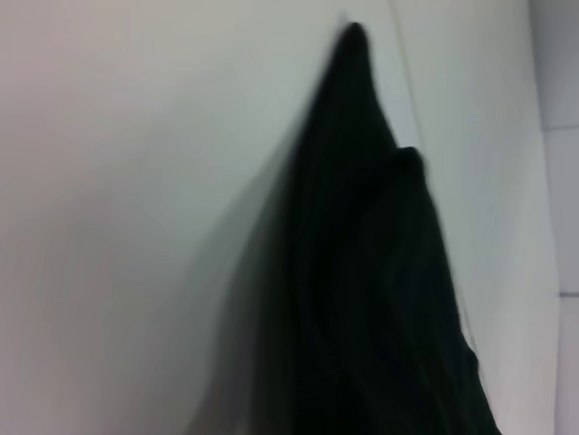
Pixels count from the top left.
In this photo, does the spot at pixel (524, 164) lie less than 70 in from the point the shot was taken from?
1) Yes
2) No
1
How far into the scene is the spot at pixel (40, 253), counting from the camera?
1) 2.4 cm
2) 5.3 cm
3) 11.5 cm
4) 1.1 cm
3
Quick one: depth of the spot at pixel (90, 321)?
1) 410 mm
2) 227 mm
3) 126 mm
3
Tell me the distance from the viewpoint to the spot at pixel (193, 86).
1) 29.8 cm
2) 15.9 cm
2
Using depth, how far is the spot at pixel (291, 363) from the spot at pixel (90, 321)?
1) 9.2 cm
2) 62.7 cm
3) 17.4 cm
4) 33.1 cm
1
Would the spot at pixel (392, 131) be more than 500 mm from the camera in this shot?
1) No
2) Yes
1
